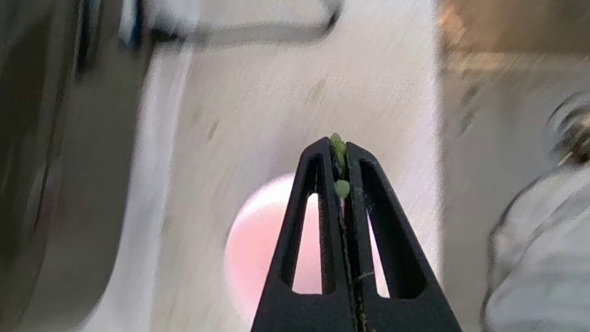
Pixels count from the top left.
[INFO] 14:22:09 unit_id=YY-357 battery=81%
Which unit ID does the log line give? YY-357
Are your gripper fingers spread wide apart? No, my fingers are closed together at the tips.
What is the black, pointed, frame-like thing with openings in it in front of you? It is my own gripper, with its two fingers pressed together.
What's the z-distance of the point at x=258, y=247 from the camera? ~384 mm
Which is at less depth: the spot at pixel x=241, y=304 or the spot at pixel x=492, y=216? the spot at pixel x=241, y=304
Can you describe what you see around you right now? My black gripper fingers are closed together in front of me, with a bit of something green held at their tips. Behind them is a blurry pale surface with a round pink object on it. There are metallic-looking areas to the left and right, and something clear or whitish at the right edge.
